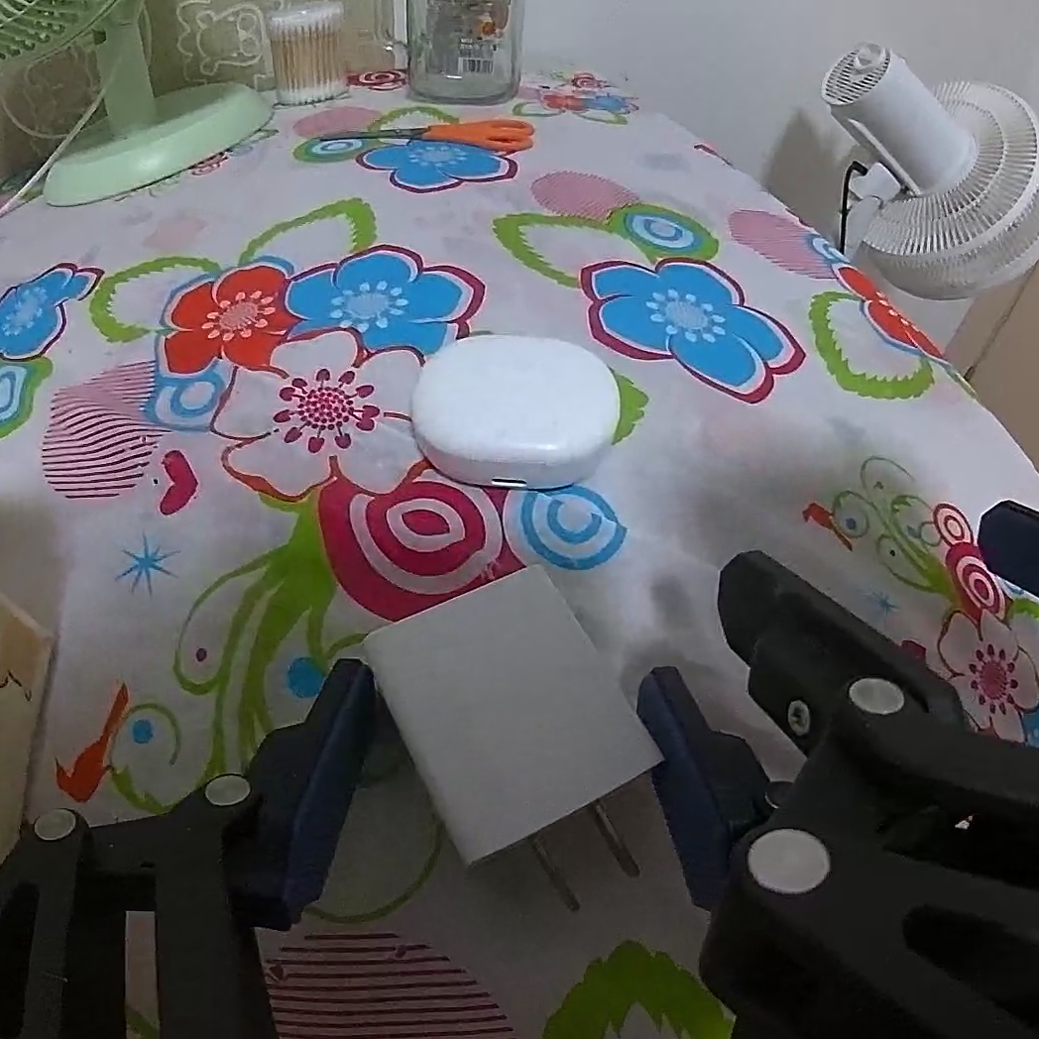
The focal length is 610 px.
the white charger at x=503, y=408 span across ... 5.3 centimeters
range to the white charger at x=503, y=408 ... 15.1 centimeters
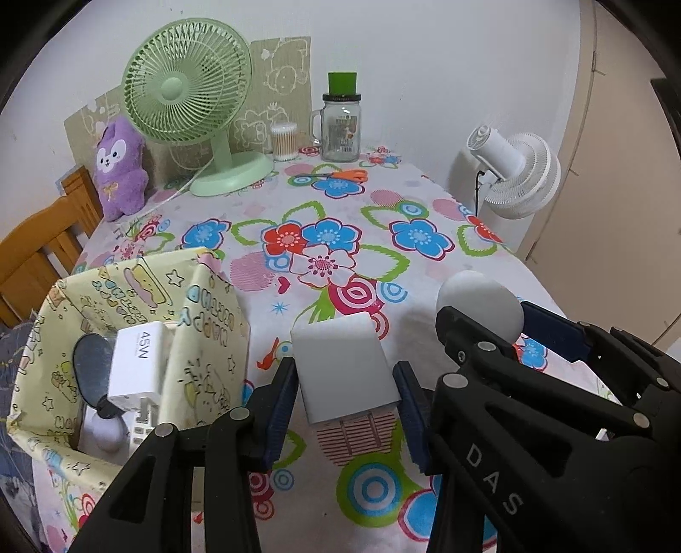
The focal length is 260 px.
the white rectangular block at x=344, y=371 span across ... 3.6 centimeters
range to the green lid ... 34.6 centimeters
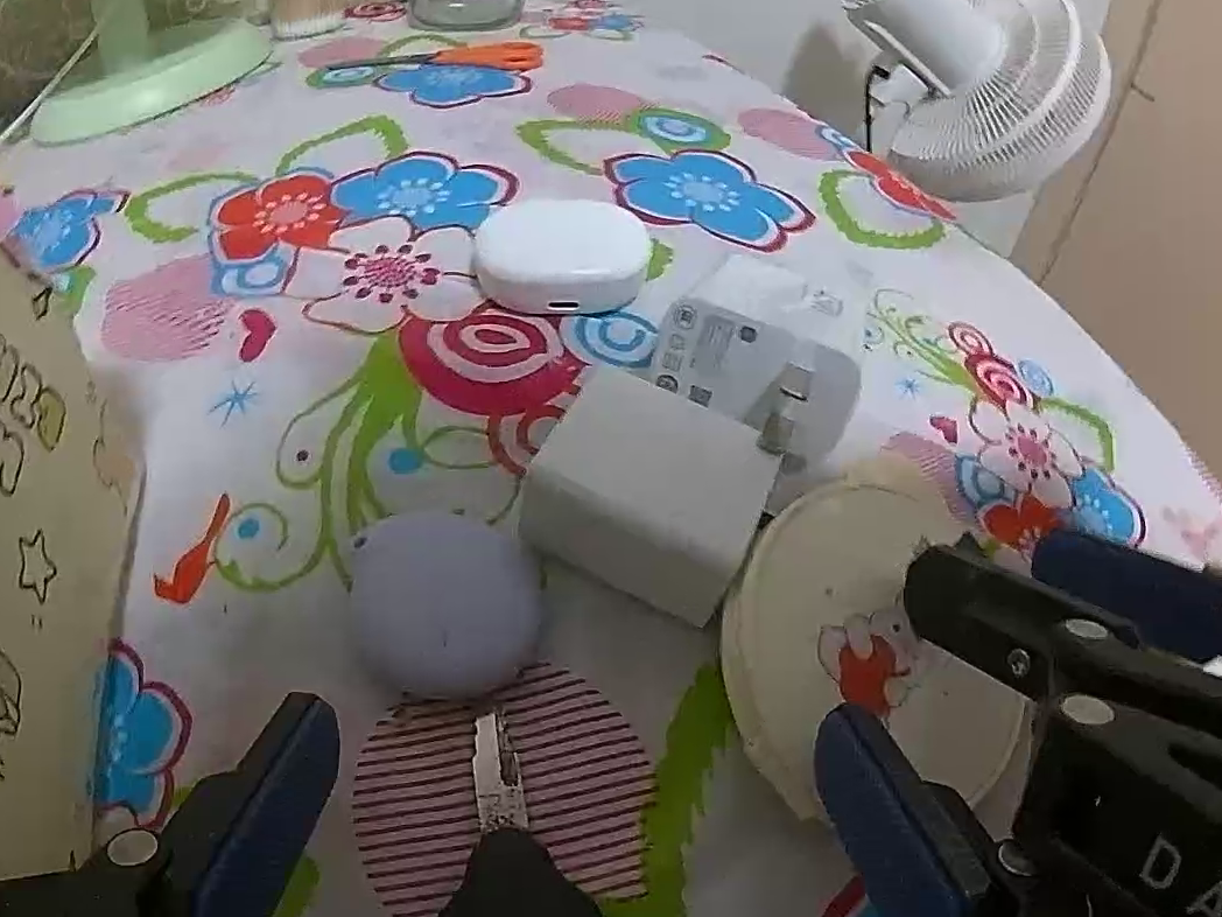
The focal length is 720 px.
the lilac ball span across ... 3.9 centimeters
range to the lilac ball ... 13.9 centimeters
